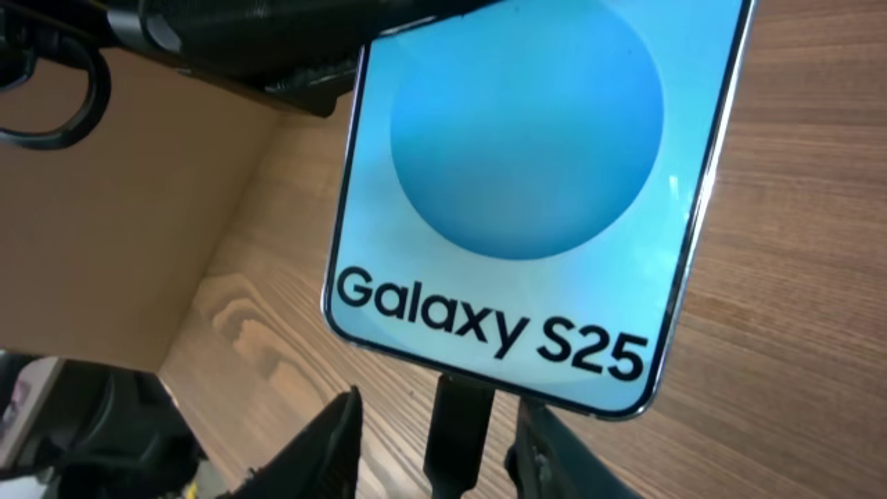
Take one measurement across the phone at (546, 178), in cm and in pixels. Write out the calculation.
Real size ≈ 6.9 cm
Edges: (349, 133), (703, 215)
Apparent size = √((703 - 349)² + (215 - 133)²) = 363 px
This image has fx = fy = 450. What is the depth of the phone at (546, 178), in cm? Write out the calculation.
Distance = focal length · real size / apparent size = 450 · 6.9 / 363 = 8.6 cm
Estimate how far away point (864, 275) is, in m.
0.276
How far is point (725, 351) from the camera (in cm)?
30.5
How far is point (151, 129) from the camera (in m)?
0.719
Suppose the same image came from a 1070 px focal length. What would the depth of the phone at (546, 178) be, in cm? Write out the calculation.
Distance = focal length · real size / apparent size = 1070 · 6.9 / 363 = 20.3 cm
